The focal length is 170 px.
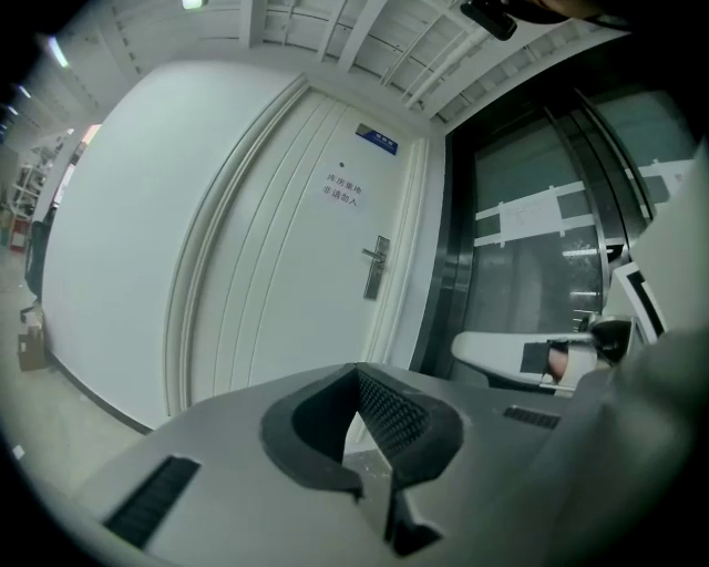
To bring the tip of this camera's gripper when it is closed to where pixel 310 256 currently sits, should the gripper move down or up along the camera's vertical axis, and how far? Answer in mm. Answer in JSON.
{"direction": "up", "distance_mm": 173}

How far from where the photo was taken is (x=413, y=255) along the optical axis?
2.879 feet

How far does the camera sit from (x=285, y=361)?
685 millimetres

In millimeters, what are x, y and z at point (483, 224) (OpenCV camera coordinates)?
(752, -345, 812)

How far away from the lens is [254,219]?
2.119 ft

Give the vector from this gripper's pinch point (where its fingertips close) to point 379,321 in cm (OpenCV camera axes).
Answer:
(11.3, 14.2, 70.9)

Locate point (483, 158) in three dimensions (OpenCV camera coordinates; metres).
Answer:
(0.926, -0.897, 0.864)

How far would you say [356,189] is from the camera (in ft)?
2.66

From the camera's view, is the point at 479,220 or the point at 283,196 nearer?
the point at 283,196

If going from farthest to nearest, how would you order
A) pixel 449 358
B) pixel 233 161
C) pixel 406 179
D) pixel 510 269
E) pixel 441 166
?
pixel 441 166
pixel 406 179
pixel 449 358
pixel 510 269
pixel 233 161

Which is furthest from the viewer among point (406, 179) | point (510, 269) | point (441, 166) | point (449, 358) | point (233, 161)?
point (441, 166)

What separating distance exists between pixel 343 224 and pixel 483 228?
2.625 ft

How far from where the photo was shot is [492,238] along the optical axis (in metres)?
0.75

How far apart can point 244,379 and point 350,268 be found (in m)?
0.72

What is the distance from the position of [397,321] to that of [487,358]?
0.77 meters

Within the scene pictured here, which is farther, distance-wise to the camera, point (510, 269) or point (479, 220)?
point (479, 220)

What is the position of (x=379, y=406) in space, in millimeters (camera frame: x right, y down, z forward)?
(13, 69, 79)

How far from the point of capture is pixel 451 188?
0.94m

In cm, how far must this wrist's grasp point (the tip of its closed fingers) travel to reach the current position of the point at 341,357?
74.1

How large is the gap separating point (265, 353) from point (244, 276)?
351 millimetres

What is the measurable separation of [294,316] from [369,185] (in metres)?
0.78

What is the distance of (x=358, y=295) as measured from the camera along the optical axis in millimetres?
815

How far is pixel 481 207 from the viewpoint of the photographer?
84.3 centimetres

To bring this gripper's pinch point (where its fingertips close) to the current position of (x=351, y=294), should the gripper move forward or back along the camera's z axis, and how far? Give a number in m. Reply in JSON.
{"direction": "forward", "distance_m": 0.693}

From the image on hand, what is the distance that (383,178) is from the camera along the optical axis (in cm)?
86.7

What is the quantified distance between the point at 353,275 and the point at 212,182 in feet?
2.54
